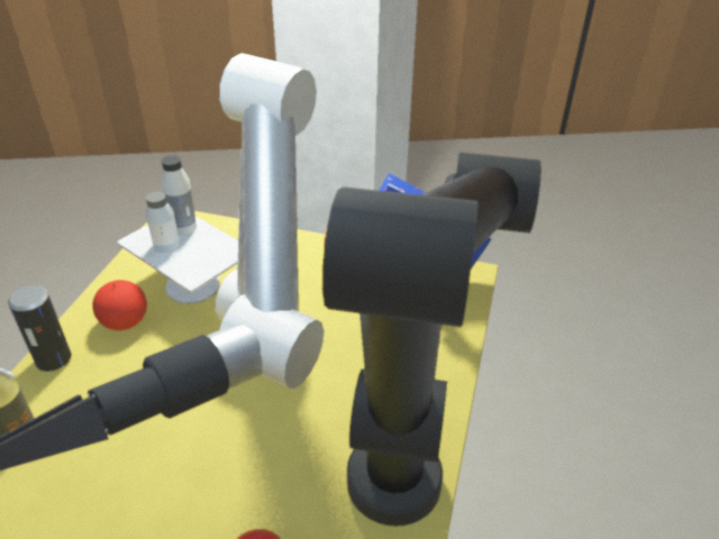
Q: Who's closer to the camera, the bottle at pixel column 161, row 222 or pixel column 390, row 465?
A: Pixel column 390, row 465 is the nearer one.
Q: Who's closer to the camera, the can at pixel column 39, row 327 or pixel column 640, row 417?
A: The can at pixel column 39, row 327 is the nearer one.
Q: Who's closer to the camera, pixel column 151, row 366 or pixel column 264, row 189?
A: Pixel column 151, row 366 is the nearer one.
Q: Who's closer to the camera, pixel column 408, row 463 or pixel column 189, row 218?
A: Pixel column 408, row 463 is the nearer one.
